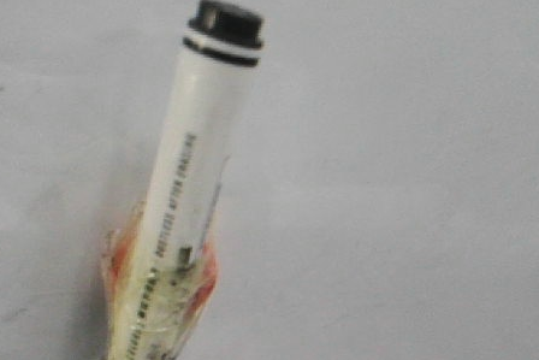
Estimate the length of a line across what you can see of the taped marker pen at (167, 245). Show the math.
True size ≈ 1.7 cm
Edge pixels: (133, 237), (203, 255)
Apparent size = √((203 − 133)² + (255 − 237)²) = 72 px
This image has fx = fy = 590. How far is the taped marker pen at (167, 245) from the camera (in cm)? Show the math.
Depth = focal length × true size / apparent size = 590 × 1.7 / 72 = 13.9 cm
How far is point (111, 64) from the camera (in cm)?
13.1
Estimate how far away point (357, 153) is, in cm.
16.1
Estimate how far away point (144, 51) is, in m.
0.13
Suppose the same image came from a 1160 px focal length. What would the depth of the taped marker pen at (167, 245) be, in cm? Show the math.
Depth = focal length × true size / apparent size = 1160 × 1.7 / 72 = 27.4 cm
